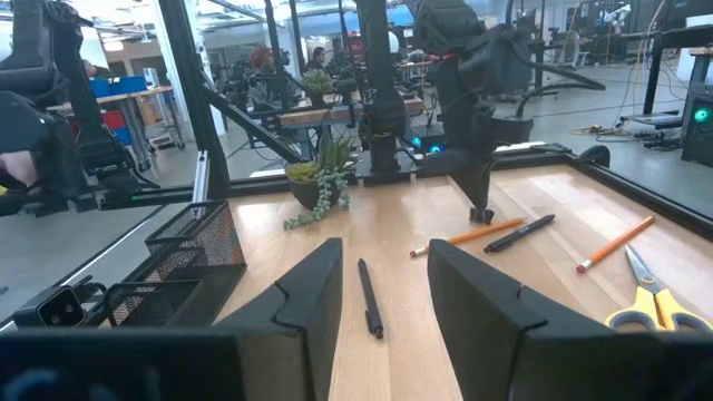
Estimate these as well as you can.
To bring the scissors at (654, 296) to the black pen at (508, 240), should the robot move it toward the left or the right side of the image?
left
After the gripper moves 64 centimetres in its pointing direction, are the fingertips short of the point level with the black pen at (508, 240)?
No
